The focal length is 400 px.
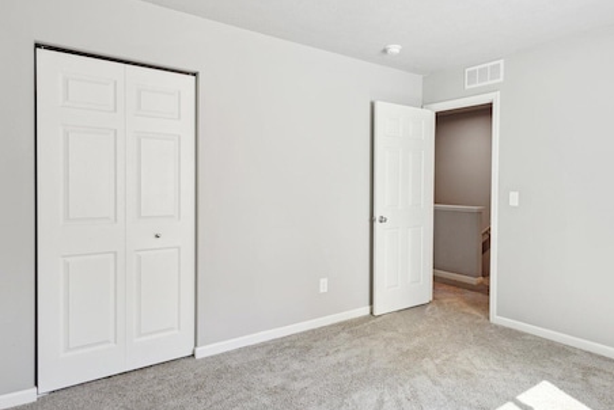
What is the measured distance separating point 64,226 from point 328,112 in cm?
215

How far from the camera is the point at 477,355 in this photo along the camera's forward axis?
2.94m

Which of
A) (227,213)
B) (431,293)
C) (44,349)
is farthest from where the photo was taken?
(431,293)

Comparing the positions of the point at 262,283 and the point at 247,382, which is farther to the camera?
the point at 262,283

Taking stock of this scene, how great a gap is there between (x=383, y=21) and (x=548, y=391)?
8.87 ft

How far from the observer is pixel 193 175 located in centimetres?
302

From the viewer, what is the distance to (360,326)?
3.62m

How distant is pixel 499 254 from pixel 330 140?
1886 mm

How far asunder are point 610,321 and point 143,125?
365 centimetres

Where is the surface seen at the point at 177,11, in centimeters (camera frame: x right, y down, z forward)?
(-89, -135, 286)

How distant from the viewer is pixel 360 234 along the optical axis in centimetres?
387

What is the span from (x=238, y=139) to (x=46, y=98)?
1.19 metres

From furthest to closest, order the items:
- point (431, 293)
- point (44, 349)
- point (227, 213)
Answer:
point (431, 293)
point (227, 213)
point (44, 349)

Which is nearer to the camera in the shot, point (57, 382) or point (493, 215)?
point (57, 382)

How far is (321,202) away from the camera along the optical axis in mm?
3593

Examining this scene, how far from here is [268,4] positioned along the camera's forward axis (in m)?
2.68

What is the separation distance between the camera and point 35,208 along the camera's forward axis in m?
2.53

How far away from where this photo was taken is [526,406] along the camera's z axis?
2221mm

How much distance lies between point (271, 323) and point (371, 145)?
1.87 m

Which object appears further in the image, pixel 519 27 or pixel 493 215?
pixel 493 215

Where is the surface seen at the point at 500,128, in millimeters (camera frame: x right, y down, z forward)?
(1788, -708, 3509)

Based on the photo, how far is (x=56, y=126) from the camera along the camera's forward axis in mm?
2556

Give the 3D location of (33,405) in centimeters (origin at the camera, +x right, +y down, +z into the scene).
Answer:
(-153, 113, 249)
